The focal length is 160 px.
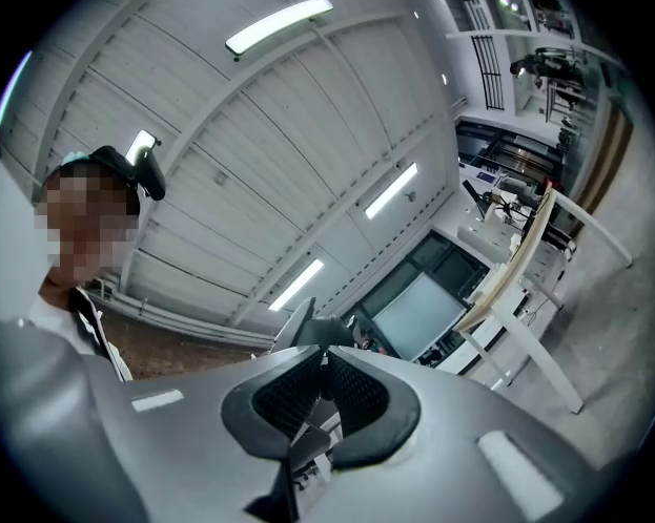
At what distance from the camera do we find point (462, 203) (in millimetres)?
2911

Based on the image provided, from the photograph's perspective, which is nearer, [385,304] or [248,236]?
[248,236]

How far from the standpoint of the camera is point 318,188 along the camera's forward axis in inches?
81.72

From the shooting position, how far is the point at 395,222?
315.3 centimetres

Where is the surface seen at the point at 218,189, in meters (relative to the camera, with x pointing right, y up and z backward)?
(-1.246, 0.834, -1.527)

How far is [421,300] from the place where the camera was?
298.3 cm

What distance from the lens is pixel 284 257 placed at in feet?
7.971

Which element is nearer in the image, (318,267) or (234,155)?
(234,155)

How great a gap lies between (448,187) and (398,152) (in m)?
2.087

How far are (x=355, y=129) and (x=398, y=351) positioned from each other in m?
3.852

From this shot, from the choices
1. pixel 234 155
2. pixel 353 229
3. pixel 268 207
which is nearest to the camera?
pixel 234 155

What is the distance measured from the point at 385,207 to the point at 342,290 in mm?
2055

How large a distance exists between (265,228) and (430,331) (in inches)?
134.20

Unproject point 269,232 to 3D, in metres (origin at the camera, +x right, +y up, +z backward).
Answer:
(-0.810, 0.408, -2.142)

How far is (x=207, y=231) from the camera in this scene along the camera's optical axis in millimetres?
1720

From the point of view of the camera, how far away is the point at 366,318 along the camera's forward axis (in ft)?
11.567

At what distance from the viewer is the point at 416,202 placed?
3078 mm

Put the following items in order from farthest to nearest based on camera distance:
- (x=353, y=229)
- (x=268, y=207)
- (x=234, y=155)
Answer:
1. (x=353, y=229)
2. (x=268, y=207)
3. (x=234, y=155)

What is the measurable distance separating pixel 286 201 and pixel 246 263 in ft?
3.567

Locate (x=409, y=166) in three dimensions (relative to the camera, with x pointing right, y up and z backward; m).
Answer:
(1.222, 1.425, -2.036)

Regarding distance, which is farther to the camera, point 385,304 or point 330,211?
point 385,304

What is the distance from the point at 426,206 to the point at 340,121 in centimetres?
274.6

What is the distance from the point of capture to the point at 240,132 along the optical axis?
1299 mm
